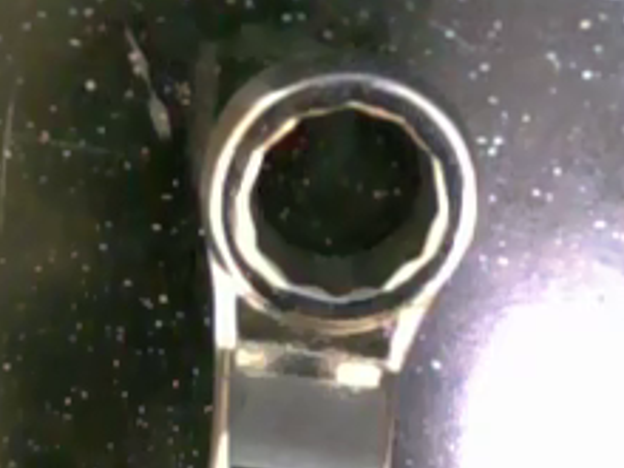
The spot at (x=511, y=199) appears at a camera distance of 9.0 cm.
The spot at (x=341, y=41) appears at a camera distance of 8.5 cm.
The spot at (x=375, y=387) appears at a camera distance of 8.2 cm.
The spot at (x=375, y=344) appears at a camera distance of 8.1 cm.
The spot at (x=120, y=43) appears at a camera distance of 8.5 cm.
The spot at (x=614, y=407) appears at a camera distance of 9.4 cm.
